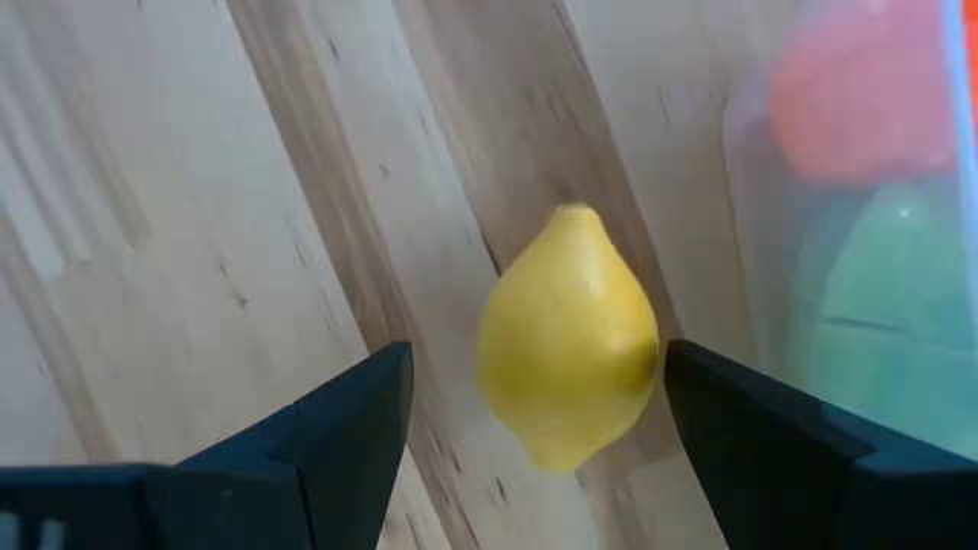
the yellow lemon at (569, 336) z distance from camera = 11 centimetres.
